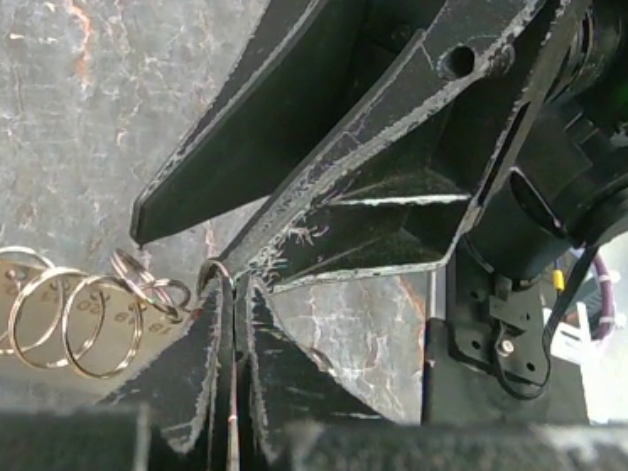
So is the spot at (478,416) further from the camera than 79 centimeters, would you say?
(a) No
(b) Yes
(a) No
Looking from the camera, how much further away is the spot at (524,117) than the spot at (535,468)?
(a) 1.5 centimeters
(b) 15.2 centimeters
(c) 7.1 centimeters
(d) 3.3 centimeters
(b) 15.2 centimeters
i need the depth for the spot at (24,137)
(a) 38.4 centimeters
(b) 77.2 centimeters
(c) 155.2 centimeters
(a) 38.4 centimeters
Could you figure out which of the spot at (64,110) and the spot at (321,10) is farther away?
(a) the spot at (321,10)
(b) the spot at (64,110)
(b) the spot at (64,110)
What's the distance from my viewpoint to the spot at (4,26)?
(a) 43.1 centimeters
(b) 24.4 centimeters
(a) 43.1 centimeters
